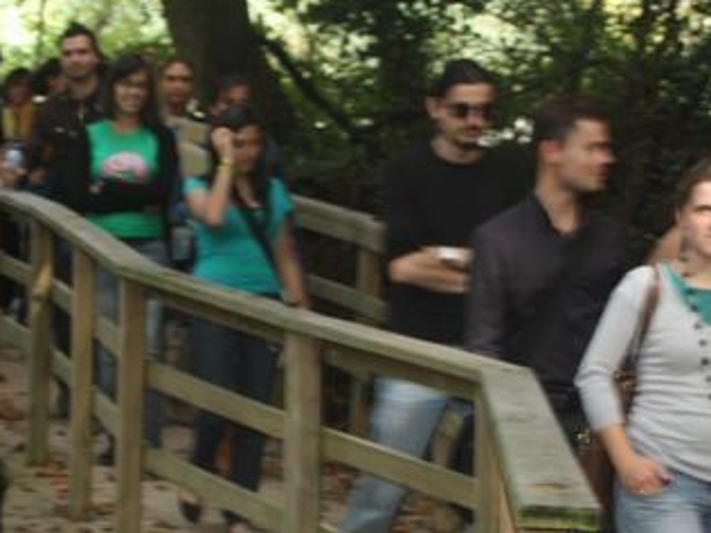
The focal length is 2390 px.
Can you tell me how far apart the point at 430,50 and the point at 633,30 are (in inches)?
95.1

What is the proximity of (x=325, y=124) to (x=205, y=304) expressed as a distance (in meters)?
8.65

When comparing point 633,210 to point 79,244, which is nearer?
point 79,244

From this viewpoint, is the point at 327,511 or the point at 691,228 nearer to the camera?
the point at 691,228

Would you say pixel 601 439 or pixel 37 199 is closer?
pixel 601 439

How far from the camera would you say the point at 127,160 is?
9986 mm

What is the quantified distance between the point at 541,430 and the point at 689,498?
102 centimetres

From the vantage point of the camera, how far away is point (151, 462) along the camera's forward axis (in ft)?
26.9

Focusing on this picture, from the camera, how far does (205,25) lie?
15.4 meters

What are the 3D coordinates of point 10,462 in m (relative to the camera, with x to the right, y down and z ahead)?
(-1.50, 0.85, 10.39)

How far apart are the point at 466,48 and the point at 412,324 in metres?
6.79

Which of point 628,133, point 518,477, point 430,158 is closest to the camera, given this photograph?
point 518,477

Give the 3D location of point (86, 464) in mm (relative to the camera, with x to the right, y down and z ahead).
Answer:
(-1024, 754, 9108)

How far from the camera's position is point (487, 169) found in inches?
292

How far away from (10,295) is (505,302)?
8875mm

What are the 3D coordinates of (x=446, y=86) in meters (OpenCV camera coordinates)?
(0.28, -0.55, 7.32)

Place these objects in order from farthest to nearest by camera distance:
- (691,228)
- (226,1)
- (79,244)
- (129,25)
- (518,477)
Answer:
1. (129,25)
2. (226,1)
3. (79,244)
4. (691,228)
5. (518,477)

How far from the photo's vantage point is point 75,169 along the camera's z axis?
395 inches

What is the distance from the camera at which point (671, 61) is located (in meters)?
12.1

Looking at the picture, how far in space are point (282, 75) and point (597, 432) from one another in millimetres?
11374

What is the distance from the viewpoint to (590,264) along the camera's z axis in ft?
21.5

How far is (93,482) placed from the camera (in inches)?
390

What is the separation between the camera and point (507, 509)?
503cm
